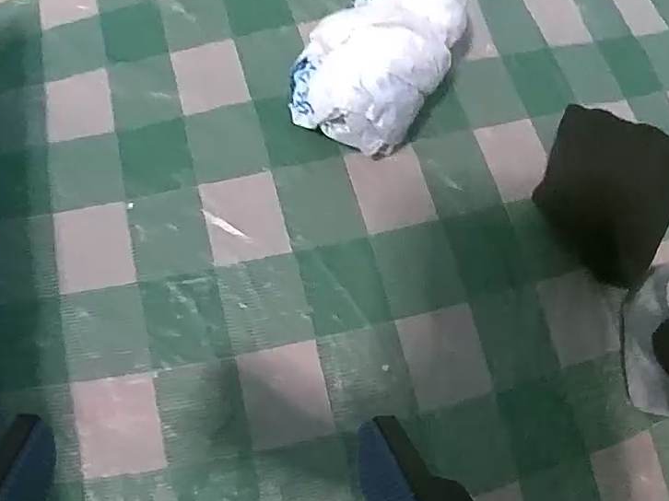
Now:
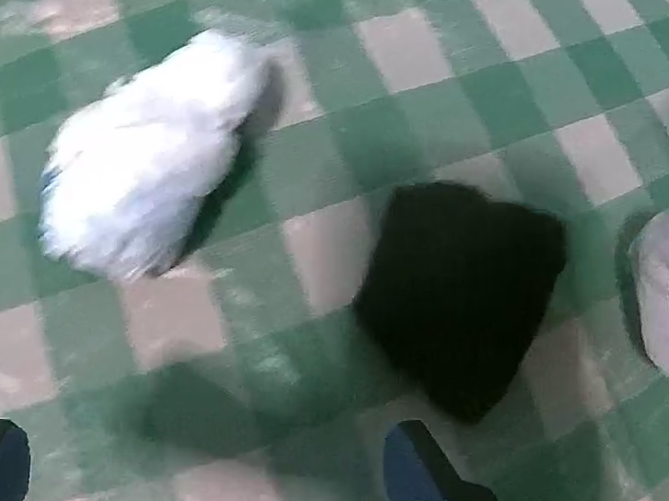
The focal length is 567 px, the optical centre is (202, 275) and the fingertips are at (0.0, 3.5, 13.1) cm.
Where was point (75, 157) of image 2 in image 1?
[341, 42]
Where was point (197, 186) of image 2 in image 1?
[427, 83]
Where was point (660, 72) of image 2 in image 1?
out of view
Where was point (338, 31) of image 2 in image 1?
out of view
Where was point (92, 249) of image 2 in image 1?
[356, 113]
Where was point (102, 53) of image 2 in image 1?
out of view
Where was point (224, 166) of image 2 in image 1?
[442, 74]
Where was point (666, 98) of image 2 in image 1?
out of view
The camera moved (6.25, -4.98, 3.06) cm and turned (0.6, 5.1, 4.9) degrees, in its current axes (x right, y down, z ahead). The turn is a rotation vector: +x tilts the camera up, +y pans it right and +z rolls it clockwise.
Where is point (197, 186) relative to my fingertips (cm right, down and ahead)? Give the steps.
Match in image 1: (427, 83)
Lens distortion: too large to triangulate
Depth: about 16.8 cm
Right of the camera = (x - centre x) * depth / focal length = (197 - 202) * 16.8 / 567 = -0.1 cm
Down from the camera = (y - centre y) * depth / focal length = (186 - 275) * 16.8 / 567 = -2.6 cm
From the fingertips = (right, down, depth) - fingertips = (-0.1, -2.6, 16.8) - (0.0, 3.5, 13.1) = (-0.1, -6.1, 3.7) cm
Between the fingers? no
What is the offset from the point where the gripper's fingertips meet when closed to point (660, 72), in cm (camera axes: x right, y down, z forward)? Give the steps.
Match in image 1: out of view, so can't triangulate
Depth: about 18.3 cm
Right of the camera: about 20.9 cm
Down from the camera: about -9.3 cm
From the fingertips = (right, down, depth) - fingertips = (20.9, -9.3, 18.3) - (0.0, 3.5, 13.1) = (20.9, -12.8, 5.2) cm
Between the fingers? no
